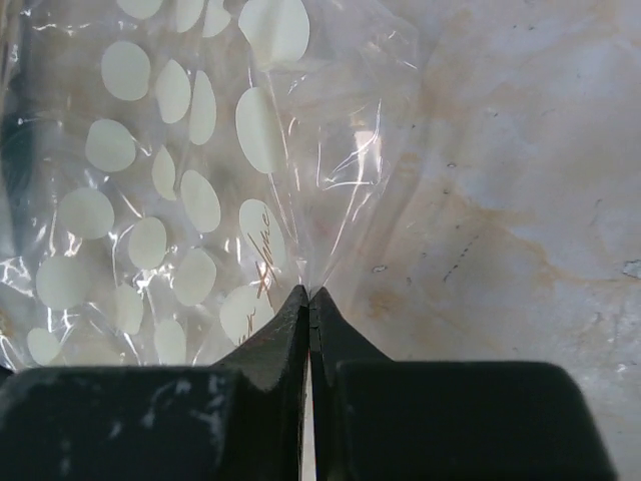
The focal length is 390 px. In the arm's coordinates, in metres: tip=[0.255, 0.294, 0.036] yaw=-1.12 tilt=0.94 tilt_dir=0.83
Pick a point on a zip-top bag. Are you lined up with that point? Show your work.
Zip-top bag: pixel (171, 180)
Spot straight below the gripper: (335, 289)
Gap right in the picture ≈ -0.096 m
Gap up in the picture ≈ 0.052 m
Picture right, in the arm's axes = (cos(yaw), sin(yaw)) = (cos(-1.12), sin(-1.12)) = (0.436, -0.900)
Picture up, in the arm's axes = (-sin(yaw), cos(yaw)) = (0.900, 0.436)
Move = gap right × picture right + gap up × picture up = -0.096 × (0.436, -0.900) + 0.052 × (0.900, 0.436) = (0.005, 0.109) m
New position = tip + move = (0.255, 0.294) + (0.005, 0.109) = (0.260, 0.403) m
Distance to move = √(0.005² + 0.109²) = 0.109 m
Lined up (within 0.02 m)? 0.109 ≥ 0.02, so no
